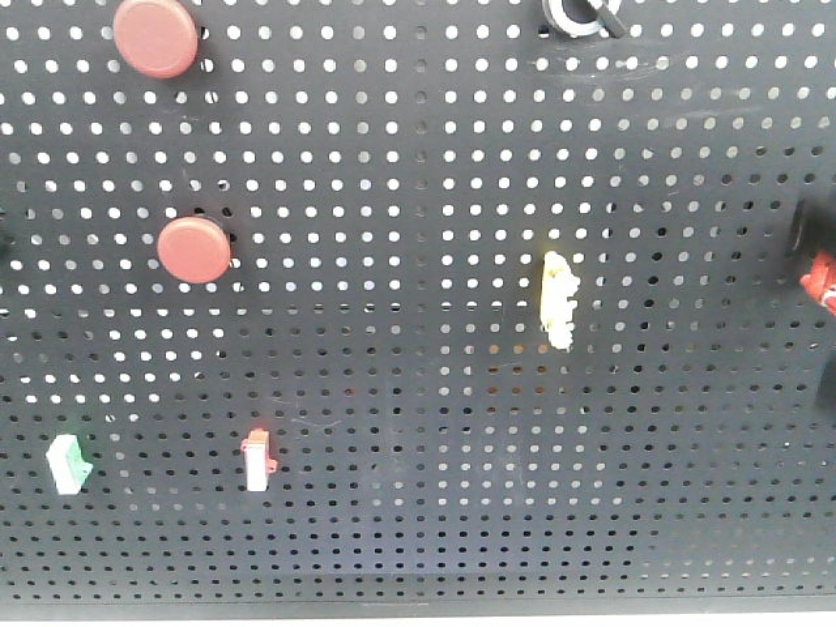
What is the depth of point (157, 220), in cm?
37.1
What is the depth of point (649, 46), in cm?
33.7
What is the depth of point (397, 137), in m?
0.35
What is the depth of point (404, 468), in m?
0.46
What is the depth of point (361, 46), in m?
0.33
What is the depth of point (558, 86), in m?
0.34
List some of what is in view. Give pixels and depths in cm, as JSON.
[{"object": "black perforated pegboard panel", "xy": [677, 451], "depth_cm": 45.1}]
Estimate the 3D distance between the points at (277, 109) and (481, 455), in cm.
26.3
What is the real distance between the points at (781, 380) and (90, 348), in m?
0.45
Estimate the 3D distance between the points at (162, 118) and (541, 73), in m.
0.20
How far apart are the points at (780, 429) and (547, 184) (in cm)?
24.7
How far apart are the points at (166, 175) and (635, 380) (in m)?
0.32
